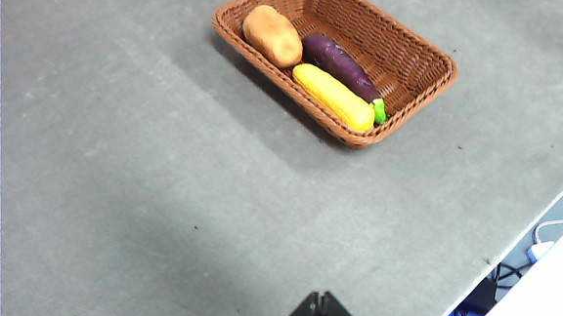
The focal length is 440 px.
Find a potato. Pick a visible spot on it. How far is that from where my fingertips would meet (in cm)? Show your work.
Where the fingertips would meet: at (319, 306), depth: about 13.3 cm
Potato: at (270, 31), depth: about 56.8 cm
Ahead = object depth - fingertip depth = 56.8 - 13.3 = 43.5 cm
Right of the fingertips: about -6.4 cm
Down from the fingertips: about -26.4 cm
Total distance = sqrt(ahead^2 + right^2 + down^2) = sqrt(43.5^2 + (-6.4)^2 + (-26.4)^2) = 51.3 cm
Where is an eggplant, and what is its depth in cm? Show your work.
Position in the image: (323, 50)
Edge pixels: (341, 82), (358, 64)
Apparent size = sqrt((358 - 341)^2 + (82 - 64)^2) = 25 px
Real size: about 3.1 cm
Distance from the camera = focal length * real size / apparent size = 440 * 3.1 / 25 = 54.6 cm
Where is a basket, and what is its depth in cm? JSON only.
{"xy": [409, 69], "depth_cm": 59.2}
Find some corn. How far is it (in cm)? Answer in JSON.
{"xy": [318, 82], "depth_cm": 54.6}
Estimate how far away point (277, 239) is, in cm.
49.1
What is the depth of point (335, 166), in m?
0.541
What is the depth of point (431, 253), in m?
0.491
